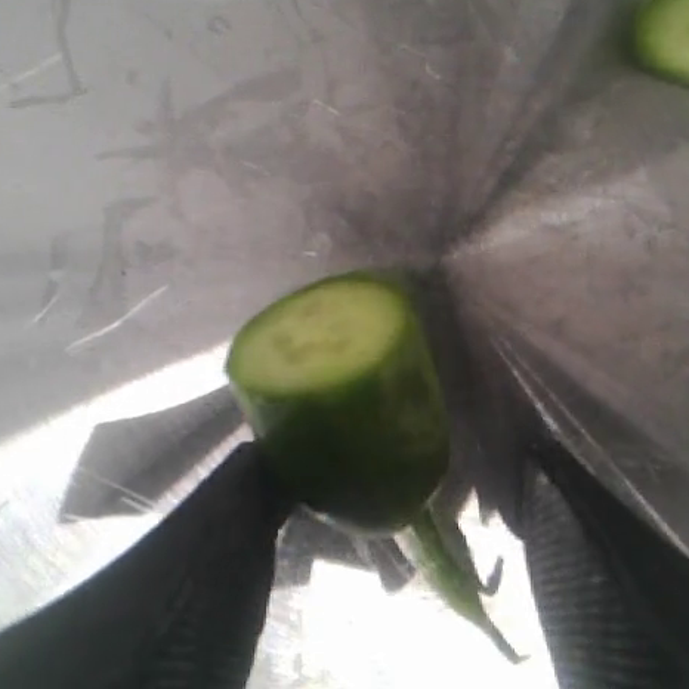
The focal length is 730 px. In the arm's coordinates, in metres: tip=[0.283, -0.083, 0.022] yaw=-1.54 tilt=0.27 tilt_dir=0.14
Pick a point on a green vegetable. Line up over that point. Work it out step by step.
Green vegetable: at (343, 407)
Spot straight below the gripper: (402, 495)
Gap right in the picture ≈ -0.007 m
Gap up in the picture ≈ 0.020 m
Picture right, in the arm's axes = (cos(yaw), sin(yaw)) = (cos(-1.54), sin(-1.54)) = (0.031, -1.000)
Picture up, in the arm's axes = (-sin(yaw), cos(yaw)) = (1.000, 0.031)
Move = gap right × picture right + gap up × picture up = -0.007 × (0.031, -1.000) + 0.020 × (1.000, 0.031) = (0.020, 0.008) m
Target = tip + move = (0.283, -0.083) + (0.020, 0.008) = (0.303, -0.075) m
Length of the move = √(0.020² + 0.008²) = 0.022 m
Lined up before moving (within 0.02 m)? 0.022 ≥ 0.02, so no
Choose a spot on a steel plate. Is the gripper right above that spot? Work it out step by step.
Steel plate: at (142, 157)
Spot straight below the gripper: (402, 495)
Gap right in the picture ≈ -0.043 m
Gap up in the picture ≈ 0.055 m
Picture right, in the arm's axes = (cos(yaw), sin(yaw)) = (cos(-1.54), sin(-1.54)) = (0.031, -1.000)
Picture up, in the arm's axes = (-sin(yaw), cos(yaw)) = (1.000, 0.031)
Move = gap right × picture right + gap up × picture up = -0.043 × (0.031, -1.000) + 0.055 × (1.000, 0.031) = (0.054, 0.045) m
Target = tip + move = (0.283, -0.083) + (0.054, 0.045) = (0.337, -0.038) m
Length of the move = √(0.054² + 0.045²) = 0.070 m
Lined up (within 0.02 m)? 0.070 ≥ 0.02, so no
